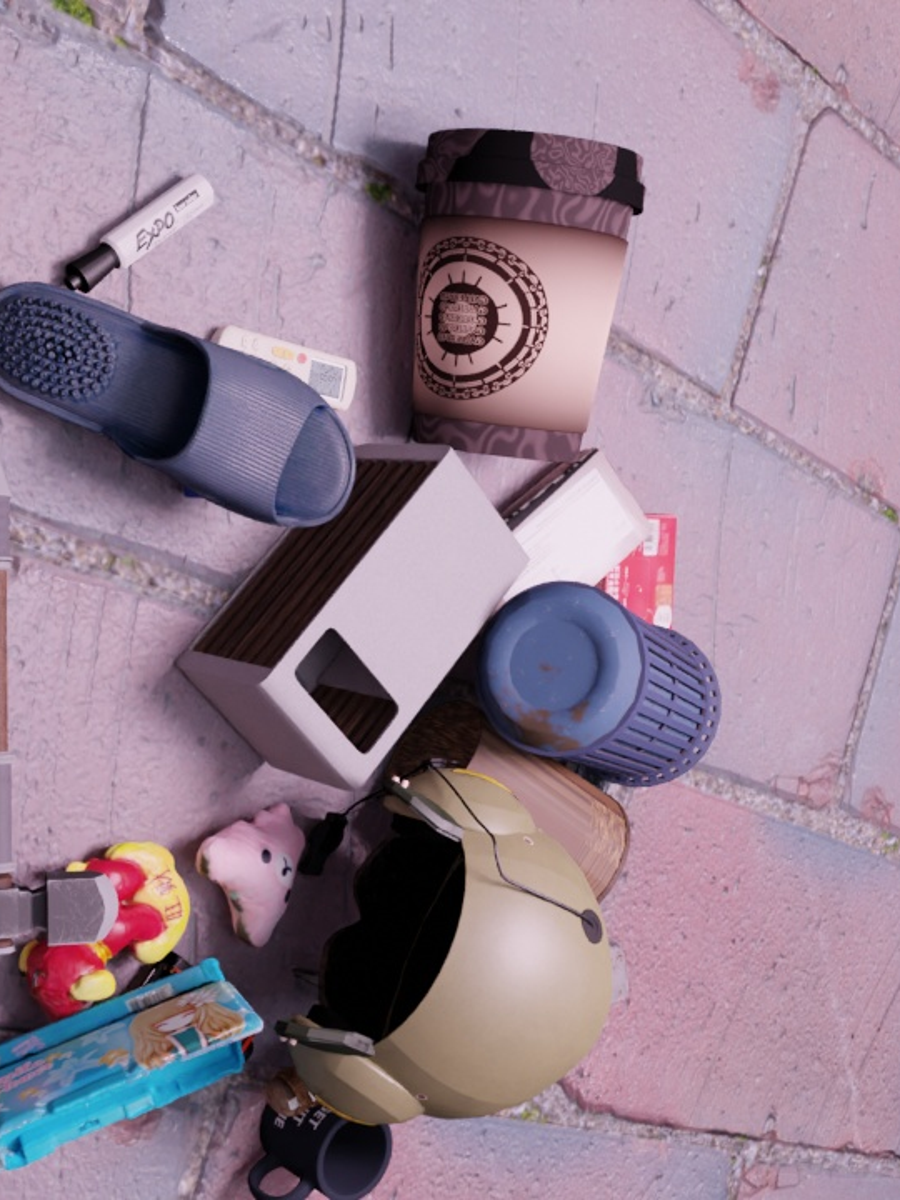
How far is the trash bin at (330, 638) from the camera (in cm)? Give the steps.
Edge pixels: (476, 482), (250, 747)
Real size ≈ 25.4 cm
Size in pixels = √((476 - 250)² + (747 - 482)²) = 348 px
Focal length ≈ 1530 px
Distance from the camera = focal length × real size / size in pixels = 1530 × 25.4 / 348 = 111.7 cm
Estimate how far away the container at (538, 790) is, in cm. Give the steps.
Edge pixels: (407, 729), (627, 855)
Real size ≈ 20.3 cm
Size in pixels = √((627 - 407)² + (855 - 729)²) = 254 px
Distance from the camera = focal length × real size / size in pixels = 1530 × 20.3 / 254 = 122.3 cm
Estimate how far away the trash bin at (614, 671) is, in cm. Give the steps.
Edge pixels: (483, 630), (711, 744)
Real size ≈ 19.8 cm
Size in pixels = √((711 - 483)² + (744 - 630)²) = 255 px
Distance from the camera = focal length × real size / size in pixels = 1530 × 19.8 / 255 = 118.8 cm
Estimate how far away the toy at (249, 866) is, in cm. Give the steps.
Edge pixels: (204, 838), (267, 943)
Real size ≈ 9.0 cm
Size in pixels = √((267 - 204)² + (943 - 838)²) = 122 px
Distance from the camera = focal length × real size / size in pixels = 1530 × 9.0 / 122 = 112.9 cm
